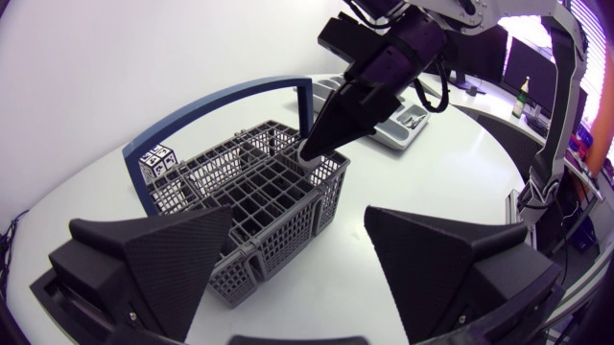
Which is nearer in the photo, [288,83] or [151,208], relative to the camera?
[151,208]

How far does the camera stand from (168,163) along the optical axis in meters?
0.365

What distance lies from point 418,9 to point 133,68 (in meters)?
0.636

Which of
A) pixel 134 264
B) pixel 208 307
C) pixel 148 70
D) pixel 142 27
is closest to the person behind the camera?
pixel 134 264

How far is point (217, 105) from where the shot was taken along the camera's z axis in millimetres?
165

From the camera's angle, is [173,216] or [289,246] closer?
[173,216]

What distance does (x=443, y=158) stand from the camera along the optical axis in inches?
18.37

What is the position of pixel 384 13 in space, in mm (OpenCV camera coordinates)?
(86, -142, 170)

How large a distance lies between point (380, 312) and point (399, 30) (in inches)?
12.74

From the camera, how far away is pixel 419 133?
1.819 ft

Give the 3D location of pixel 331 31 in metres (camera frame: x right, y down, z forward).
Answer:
(0.031, -0.116, 0.176)

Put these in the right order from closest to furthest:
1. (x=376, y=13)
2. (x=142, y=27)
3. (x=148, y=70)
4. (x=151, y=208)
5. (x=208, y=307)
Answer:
(x=151, y=208) < (x=376, y=13) < (x=208, y=307) < (x=142, y=27) < (x=148, y=70)

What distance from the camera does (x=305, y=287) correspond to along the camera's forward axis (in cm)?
24.3

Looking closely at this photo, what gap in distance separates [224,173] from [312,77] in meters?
0.765

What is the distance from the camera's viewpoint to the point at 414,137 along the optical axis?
536mm

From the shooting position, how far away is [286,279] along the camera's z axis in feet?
0.826

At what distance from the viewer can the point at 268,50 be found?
0.762 metres

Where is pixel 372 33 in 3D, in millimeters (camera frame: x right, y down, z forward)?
(69, -115, 170)

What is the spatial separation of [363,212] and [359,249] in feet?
0.240

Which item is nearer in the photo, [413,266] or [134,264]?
[134,264]

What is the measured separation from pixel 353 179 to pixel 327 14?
2.909 feet

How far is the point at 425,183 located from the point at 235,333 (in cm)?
42.8

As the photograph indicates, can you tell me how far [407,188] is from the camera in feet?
1.266
